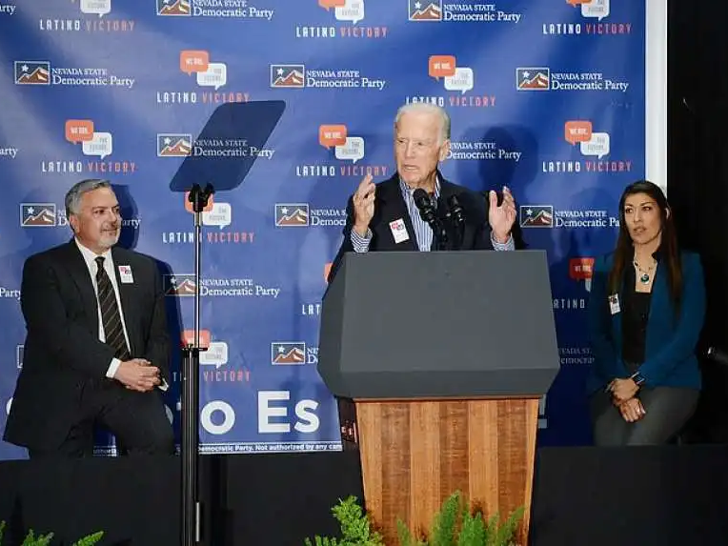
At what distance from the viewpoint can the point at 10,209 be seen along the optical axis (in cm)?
932

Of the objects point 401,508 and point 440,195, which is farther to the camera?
point 440,195

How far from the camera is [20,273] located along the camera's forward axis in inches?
366

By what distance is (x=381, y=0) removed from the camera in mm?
9594

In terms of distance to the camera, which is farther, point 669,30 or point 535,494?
point 669,30

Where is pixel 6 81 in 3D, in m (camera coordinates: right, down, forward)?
(-1.51, -0.81, 9.34)

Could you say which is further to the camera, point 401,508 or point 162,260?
point 162,260

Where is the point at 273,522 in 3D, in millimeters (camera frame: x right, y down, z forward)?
(-236, 648, 5757)

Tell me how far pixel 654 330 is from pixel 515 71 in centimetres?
159

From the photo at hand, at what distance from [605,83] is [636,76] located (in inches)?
5.7

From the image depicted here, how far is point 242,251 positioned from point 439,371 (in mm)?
4628

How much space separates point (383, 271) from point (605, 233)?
15.7 ft

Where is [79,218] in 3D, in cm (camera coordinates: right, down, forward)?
(-115, -22, 896)

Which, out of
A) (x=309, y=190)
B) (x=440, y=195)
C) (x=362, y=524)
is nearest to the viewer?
(x=362, y=524)

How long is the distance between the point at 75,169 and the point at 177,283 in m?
0.65

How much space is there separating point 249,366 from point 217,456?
372 cm

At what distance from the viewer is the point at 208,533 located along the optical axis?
574cm

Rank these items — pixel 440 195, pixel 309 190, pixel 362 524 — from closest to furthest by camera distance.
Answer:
pixel 362 524
pixel 440 195
pixel 309 190

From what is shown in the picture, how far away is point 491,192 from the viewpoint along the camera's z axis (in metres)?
6.59

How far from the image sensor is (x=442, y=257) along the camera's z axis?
5110 millimetres

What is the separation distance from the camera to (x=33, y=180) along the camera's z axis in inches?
367

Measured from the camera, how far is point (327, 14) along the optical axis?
31.4 ft

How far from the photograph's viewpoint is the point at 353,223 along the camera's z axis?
24.1 feet
